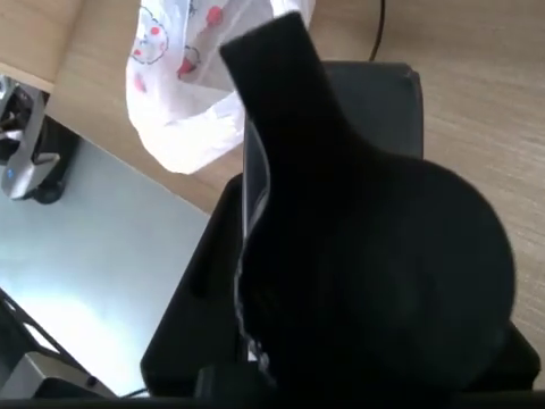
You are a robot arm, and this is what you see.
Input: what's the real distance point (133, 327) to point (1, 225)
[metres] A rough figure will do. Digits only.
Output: 1.3
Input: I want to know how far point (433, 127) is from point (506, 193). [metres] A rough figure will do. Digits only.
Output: 0.1
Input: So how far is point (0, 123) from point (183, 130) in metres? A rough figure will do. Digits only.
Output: 1.9
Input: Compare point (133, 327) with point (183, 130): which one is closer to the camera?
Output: point (183, 130)
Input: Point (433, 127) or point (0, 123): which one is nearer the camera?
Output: point (433, 127)
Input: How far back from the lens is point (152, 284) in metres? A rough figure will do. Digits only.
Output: 1.5
